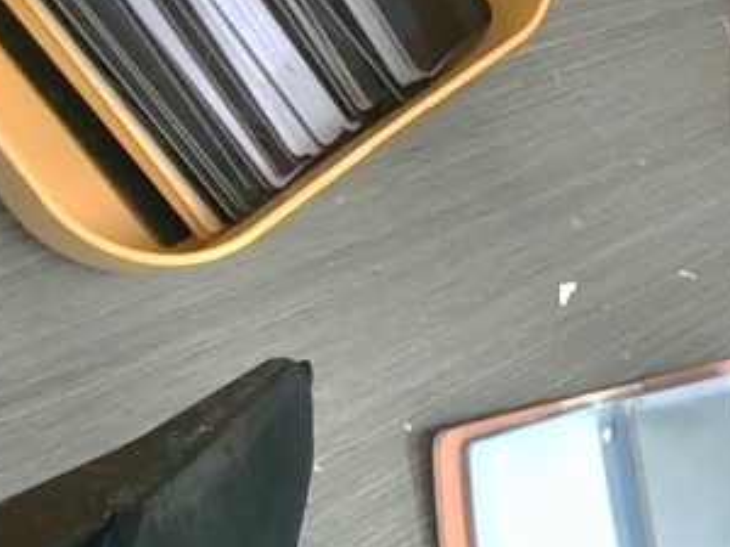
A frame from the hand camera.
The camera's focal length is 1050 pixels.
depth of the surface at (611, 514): 37.8 cm
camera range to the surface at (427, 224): 36.4 cm
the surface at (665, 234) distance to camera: 41.6 cm
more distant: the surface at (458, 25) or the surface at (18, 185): The surface at (458, 25)
